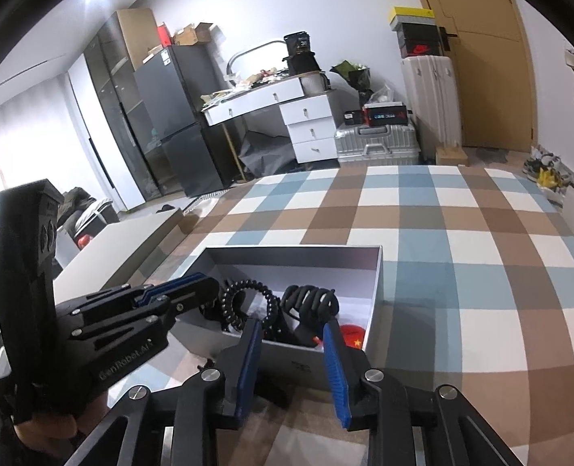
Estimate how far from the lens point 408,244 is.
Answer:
about 27 centimeters
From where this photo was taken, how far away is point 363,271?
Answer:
about 20 centimeters
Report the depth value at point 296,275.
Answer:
about 23 centimeters
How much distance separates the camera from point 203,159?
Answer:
about 201 centimeters
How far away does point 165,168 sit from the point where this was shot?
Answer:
about 236 centimeters
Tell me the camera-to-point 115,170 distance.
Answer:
about 252 centimeters
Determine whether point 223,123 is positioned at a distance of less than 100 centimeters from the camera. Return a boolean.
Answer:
false
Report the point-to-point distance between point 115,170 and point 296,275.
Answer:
about 326 centimeters
